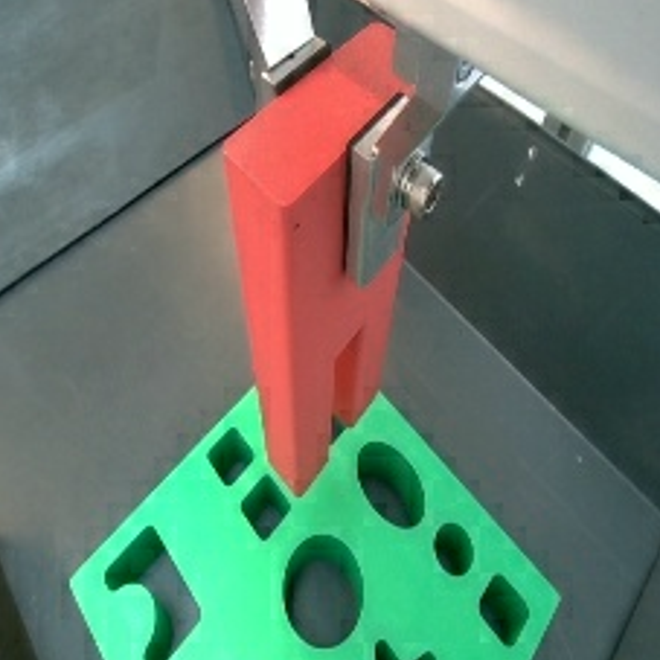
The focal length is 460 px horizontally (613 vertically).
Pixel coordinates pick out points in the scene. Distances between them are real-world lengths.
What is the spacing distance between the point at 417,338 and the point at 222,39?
0.37 metres

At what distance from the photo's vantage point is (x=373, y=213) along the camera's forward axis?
120mm

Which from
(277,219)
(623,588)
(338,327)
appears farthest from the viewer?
(623,588)

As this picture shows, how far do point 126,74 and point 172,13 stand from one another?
0.08m

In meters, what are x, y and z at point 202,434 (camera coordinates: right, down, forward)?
(-0.112, 0.069, 0.395)

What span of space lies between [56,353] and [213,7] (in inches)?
14.06

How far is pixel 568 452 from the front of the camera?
0.41 metres

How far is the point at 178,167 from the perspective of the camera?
0.54m

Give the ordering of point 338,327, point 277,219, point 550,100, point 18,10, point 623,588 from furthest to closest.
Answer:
1. point 18,10
2. point 623,588
3. point 338,327
4. point 277,219
5. point 550,100

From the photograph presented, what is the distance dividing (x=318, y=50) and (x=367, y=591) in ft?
0.85

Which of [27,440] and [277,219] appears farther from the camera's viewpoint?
[27,440]

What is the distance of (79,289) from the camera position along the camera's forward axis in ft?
1.49

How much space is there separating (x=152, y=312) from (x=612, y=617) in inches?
17.22

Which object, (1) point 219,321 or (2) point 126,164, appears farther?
(2) point 126,164

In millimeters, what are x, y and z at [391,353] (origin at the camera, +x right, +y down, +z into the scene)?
(58, 17, 439)

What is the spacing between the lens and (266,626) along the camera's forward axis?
0.29m

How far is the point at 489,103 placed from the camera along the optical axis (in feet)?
1.24

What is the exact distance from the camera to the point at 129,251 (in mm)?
478

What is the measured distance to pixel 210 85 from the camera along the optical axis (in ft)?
1.80

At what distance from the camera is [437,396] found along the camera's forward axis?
0.42 meters

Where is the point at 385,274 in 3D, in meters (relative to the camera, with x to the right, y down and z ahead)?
(0.020, -0.015, 0.168)

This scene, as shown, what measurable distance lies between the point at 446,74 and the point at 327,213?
0.125 feet

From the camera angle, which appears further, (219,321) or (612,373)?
(219,321)
